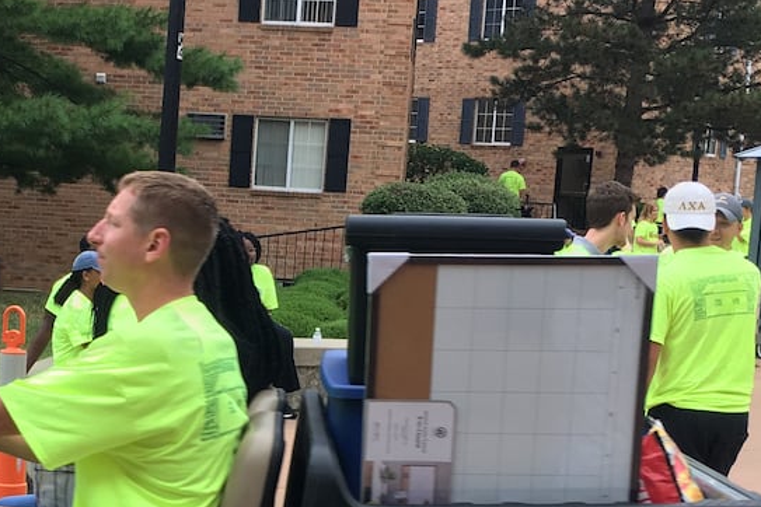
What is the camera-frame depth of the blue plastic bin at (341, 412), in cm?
345.5
